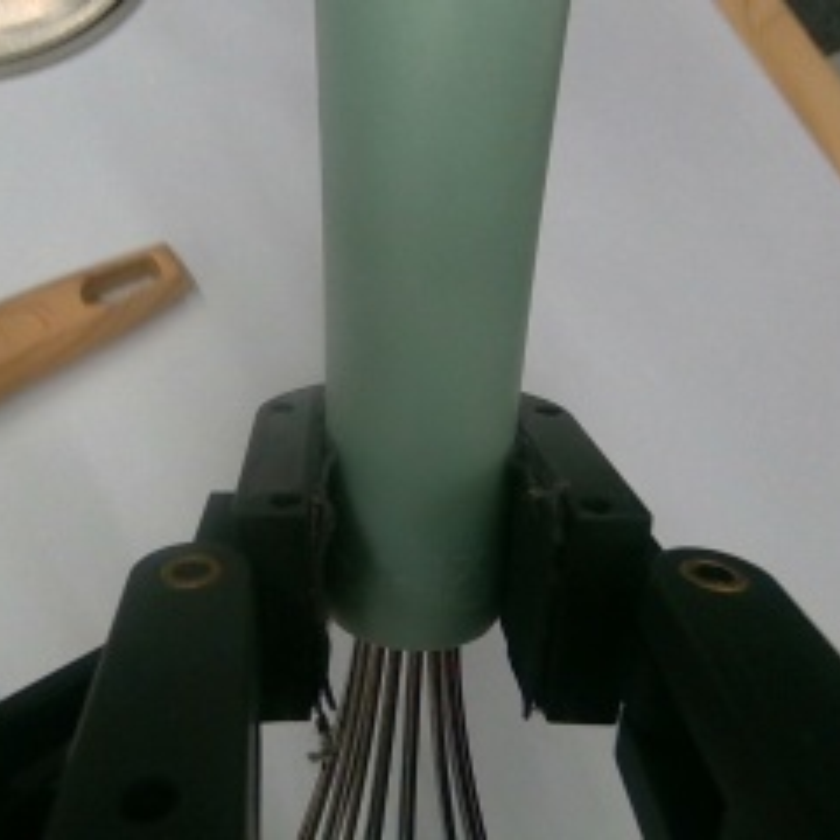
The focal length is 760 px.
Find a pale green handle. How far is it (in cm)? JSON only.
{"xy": [439, 68], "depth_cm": 6.7}
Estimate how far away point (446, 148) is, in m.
0.070
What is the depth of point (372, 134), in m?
0.071
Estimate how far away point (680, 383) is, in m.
0.250
